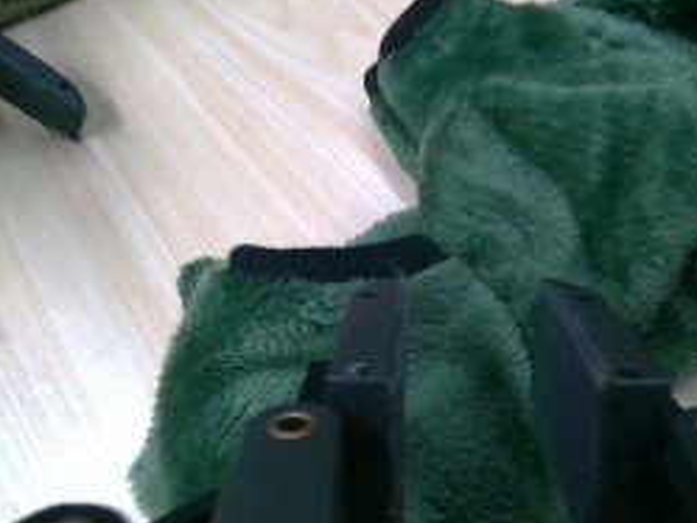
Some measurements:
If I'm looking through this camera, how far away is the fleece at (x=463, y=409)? Roughly 0.095 m
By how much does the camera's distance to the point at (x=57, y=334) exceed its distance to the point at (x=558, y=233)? Roughly 0.058 m
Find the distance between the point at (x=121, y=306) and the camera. Roughly 0.196 m
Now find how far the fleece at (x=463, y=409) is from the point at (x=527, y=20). Roughly 0.126 m
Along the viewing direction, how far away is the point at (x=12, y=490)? Roughly 0.169 m
